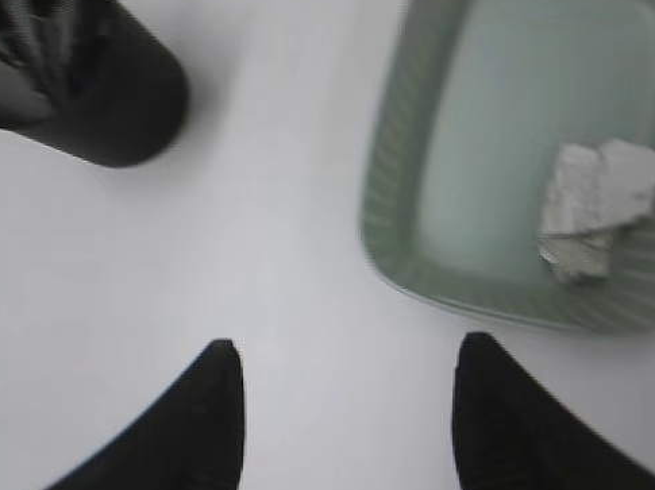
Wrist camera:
1. Depth to the basket @ column 388, row 207, please. Reply in plain English.
Looks like 34.0 cm.
2. Taking the waste paper @ column 597, row 207 as the reference, how far behind it is the spot at column 154, row 336 in depth? Reply in plain English.
Around 7.1 cm, I think.
3. What is the depth value of the spot at column 374, row 384? Reply in plain English.
Estimated at 35.8 cm.
4. If I'm looking through this camera, how far away is the spot at column 101, row 96? Reply in plain English.
The camera is 30.6 cm from the spot at column 101, row 96.
5. What's the distance from my viewpoint to the spot at column 127, row 130? Reply in plain English.
Around 34.0 cm.
